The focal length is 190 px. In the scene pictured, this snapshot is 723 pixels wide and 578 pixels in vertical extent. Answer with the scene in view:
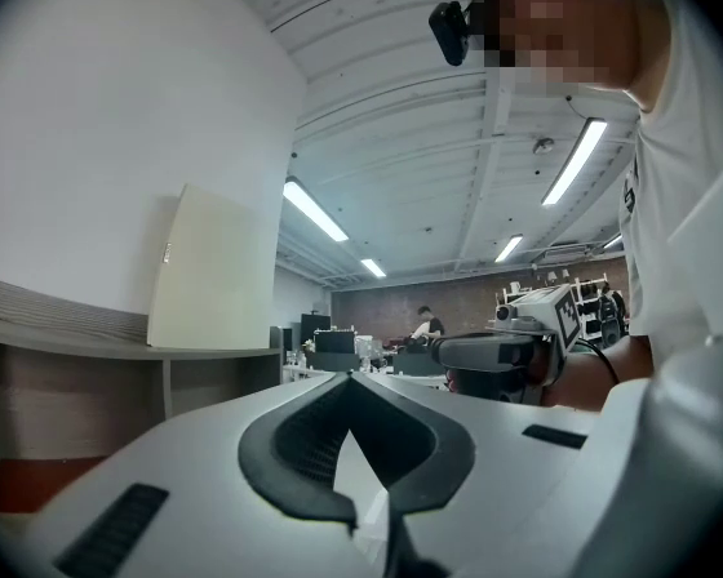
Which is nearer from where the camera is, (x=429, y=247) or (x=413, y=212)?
(x=413, y=212)

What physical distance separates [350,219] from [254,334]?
2.662 m

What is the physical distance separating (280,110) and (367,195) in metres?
1.706

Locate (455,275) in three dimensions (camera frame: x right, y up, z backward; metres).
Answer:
(2.293, 0.308, -4.549)

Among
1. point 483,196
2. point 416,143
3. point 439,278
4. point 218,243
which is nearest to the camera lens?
point 218,243

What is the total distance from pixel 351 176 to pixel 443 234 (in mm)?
2118

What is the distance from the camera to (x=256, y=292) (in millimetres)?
402

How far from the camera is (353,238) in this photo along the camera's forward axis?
3.359m

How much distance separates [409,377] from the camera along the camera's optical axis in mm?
2047

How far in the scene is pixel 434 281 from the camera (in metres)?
4.641

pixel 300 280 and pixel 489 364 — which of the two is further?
pixel 300 280

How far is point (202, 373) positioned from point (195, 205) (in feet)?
1.212

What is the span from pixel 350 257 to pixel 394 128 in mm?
3016

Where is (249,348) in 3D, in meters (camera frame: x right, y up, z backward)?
(-0.237, -0.133, -0.373)

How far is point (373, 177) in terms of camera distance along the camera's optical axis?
1.958 m

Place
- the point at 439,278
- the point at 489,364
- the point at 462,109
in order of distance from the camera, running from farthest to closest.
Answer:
the point at 439,278
the point at 462,109
the point at 489,364

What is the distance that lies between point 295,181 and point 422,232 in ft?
8.125

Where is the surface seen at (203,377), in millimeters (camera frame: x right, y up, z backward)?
(-359, -213, -351)

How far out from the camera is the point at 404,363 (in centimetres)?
216.0

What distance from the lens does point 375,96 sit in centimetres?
105.4

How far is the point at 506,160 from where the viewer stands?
1615 mm

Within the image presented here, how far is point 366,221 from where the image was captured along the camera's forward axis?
9.328ft
